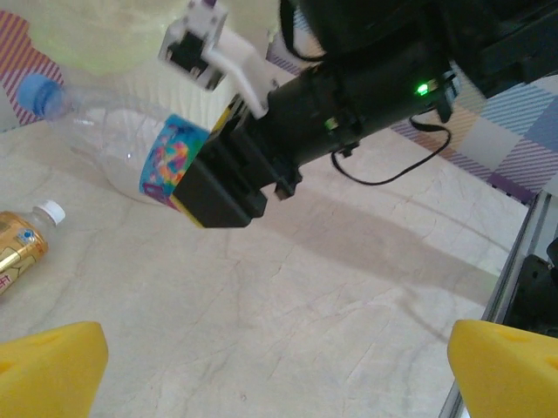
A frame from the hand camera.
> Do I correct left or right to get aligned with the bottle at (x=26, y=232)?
Left
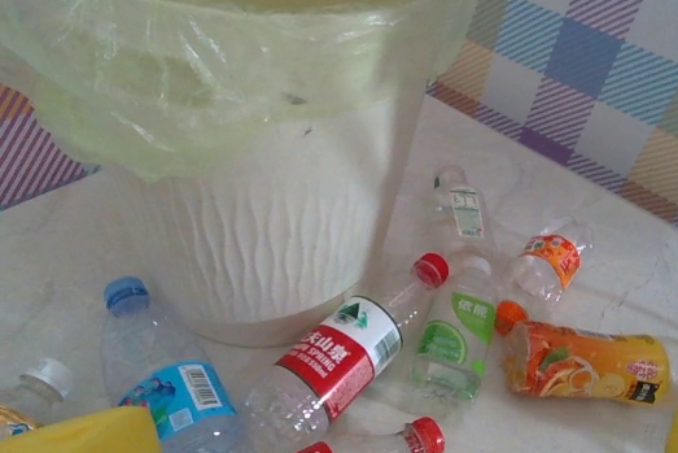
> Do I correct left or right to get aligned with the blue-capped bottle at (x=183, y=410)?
Left
